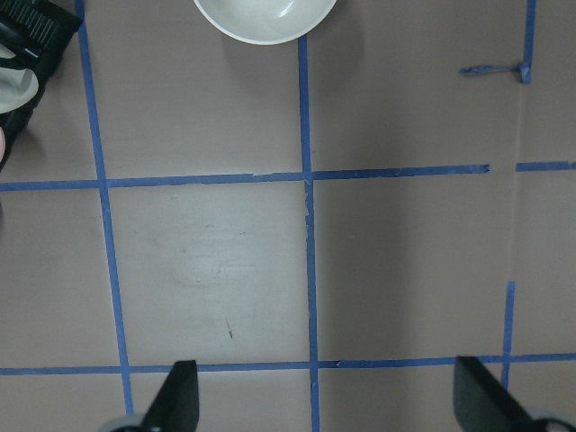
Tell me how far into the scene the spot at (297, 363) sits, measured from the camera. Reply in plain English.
Its depth is about 52.7 cm.
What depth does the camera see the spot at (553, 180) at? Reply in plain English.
47.6 cm, roughly.
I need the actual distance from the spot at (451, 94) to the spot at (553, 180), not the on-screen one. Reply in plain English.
Somewhere around 15.7 cm.
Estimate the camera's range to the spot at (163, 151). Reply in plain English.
That's 47.9 cm.
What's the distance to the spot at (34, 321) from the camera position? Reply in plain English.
It's about 52.3 cm away.
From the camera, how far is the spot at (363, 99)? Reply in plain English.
Close to 46.3 cm.
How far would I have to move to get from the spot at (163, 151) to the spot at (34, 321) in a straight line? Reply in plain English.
roughly 27.6 cm
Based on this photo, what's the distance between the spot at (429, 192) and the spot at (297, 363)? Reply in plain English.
Somewhere around 26.7 cm.
